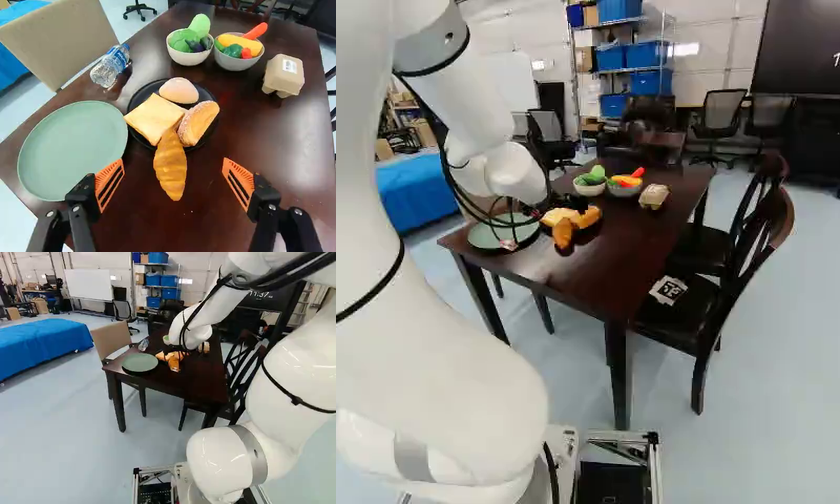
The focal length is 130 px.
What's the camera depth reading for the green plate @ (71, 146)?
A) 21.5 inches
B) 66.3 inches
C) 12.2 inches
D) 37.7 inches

C

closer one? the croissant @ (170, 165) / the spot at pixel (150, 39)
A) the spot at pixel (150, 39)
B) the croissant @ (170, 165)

B

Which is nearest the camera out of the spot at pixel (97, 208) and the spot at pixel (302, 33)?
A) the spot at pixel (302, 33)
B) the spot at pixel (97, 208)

B

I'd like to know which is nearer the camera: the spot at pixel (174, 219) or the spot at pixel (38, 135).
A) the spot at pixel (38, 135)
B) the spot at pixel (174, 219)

B

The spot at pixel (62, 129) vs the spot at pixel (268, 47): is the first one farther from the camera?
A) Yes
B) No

B

